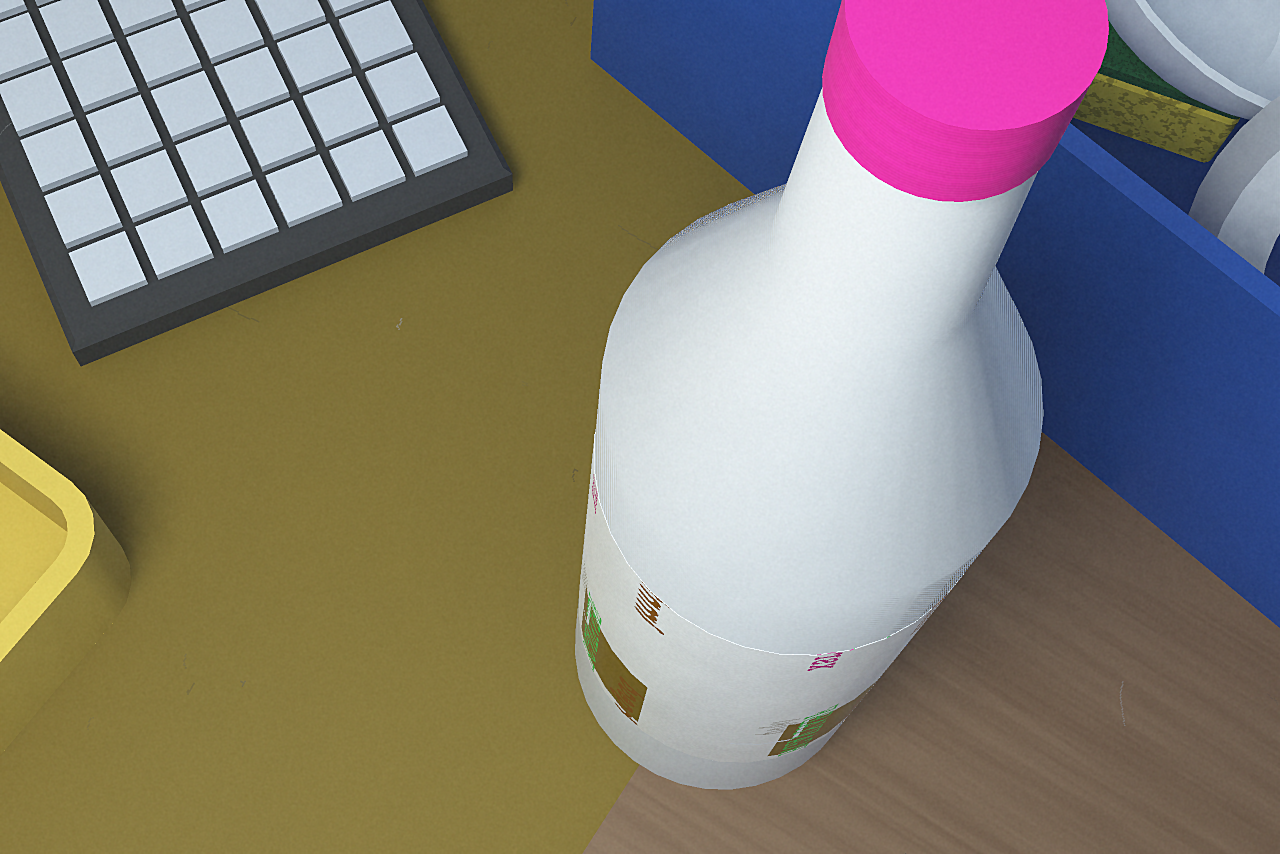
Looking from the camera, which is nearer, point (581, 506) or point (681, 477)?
point (681, 477)

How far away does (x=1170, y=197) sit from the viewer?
0.541 m

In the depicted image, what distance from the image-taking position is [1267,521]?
464mm

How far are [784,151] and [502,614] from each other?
147 mm

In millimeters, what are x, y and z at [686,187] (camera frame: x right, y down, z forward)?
(14, -70, 537)

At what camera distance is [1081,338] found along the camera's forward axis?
464 mm

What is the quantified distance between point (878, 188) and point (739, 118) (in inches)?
11.54

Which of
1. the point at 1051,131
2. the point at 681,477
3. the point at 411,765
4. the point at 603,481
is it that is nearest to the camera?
the point at 1051,131

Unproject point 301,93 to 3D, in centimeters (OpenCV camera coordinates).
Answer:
(-9.6, -9.5, 52.5)

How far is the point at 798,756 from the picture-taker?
45.4 centimetres

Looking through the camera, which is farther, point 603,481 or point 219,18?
point 219,18

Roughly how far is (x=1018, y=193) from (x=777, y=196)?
5.7 centimetres

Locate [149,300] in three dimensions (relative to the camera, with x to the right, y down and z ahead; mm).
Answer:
(-133, -34, 500)

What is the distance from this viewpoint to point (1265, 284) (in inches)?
15.79

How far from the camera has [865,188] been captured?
0.734ft

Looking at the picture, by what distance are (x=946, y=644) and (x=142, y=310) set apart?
234 mm

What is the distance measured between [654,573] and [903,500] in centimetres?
5.9

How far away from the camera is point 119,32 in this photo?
528 mm

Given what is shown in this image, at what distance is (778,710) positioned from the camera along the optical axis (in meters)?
0.382

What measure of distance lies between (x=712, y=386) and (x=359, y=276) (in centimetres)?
25.8

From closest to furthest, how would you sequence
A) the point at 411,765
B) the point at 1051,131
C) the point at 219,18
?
the point at 1051,131 < the point at 411,765 < the point at 219,18

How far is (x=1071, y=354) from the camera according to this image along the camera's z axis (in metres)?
0.473

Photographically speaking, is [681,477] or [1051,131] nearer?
[1051,131]
